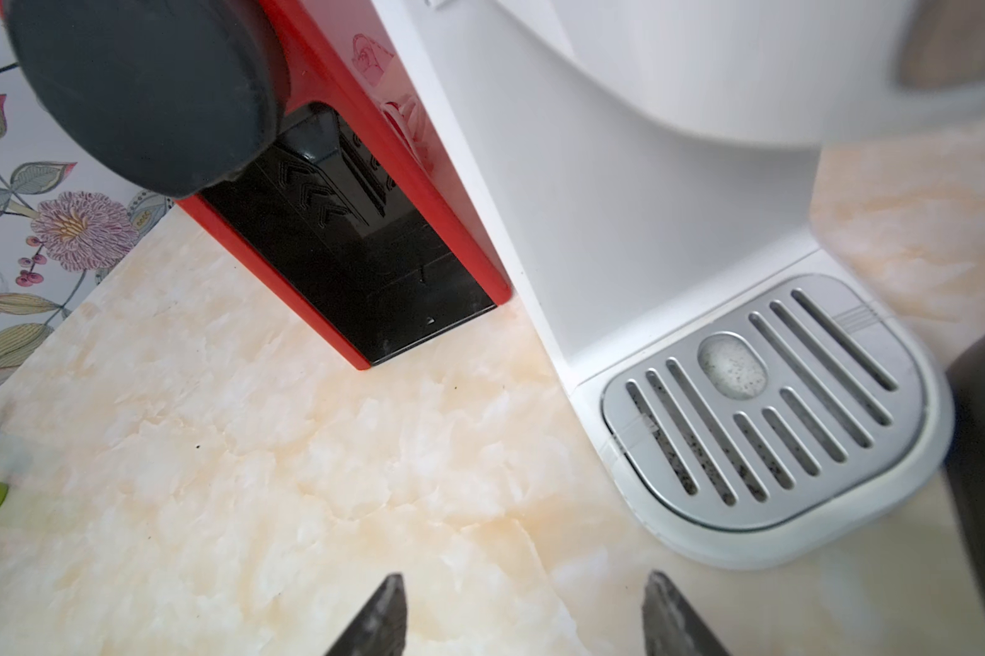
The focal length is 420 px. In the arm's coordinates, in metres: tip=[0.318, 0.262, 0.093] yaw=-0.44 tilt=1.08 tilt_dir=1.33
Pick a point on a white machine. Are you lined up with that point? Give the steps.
White machine: pixel (615, 161)
Where the gripper would land if lowered straight down: (598, 626)
Gap right in the image ≈ 0.035 m
Gap up in the image ≈ 0.102 m
Image right, in the arm's axes = (cos(yaw), sin(yaw)) = (cos(-0.44), sin(-0.44)) = (0.905, -0.426)
Image up, in the arm's axes = (-sin(yaw), cos(yaw)) = (0.426, 0.905)
Move = gap right * image right + gap up * image up = 0.035 * (0.905, -0.426) + 0.102 * (0.426, 0.905) = (0.075, 0.077) m
Goal = tip + move = (0.318, 0.262) + (0.075, 0.077) = (0.393, 0.339) m
Length of the move = sqrt(0.075^2 + 0.077^2) = 0.107 m
Lined up (within 0.02 m)? 0.107 >= 0.02, so no
